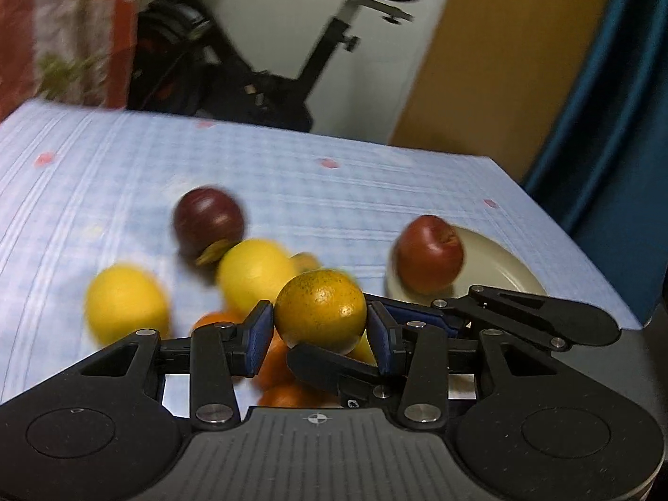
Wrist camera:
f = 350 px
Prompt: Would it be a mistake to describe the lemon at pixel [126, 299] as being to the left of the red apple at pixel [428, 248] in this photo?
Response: No

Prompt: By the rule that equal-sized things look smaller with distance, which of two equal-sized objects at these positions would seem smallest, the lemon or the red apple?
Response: The red apple

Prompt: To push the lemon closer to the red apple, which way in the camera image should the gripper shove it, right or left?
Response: Right

